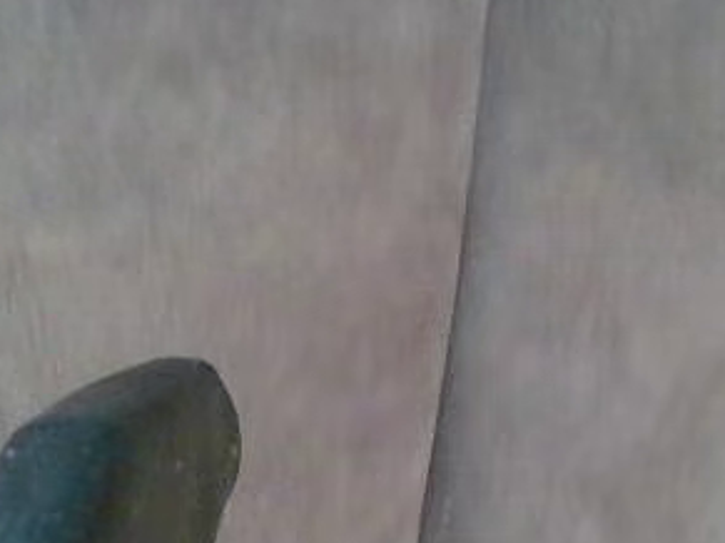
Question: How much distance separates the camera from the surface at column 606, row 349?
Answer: 28.2 centimetres

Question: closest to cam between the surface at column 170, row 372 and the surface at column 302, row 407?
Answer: the surface at column 170, row 372

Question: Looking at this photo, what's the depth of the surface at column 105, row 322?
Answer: 24.9 centimetres

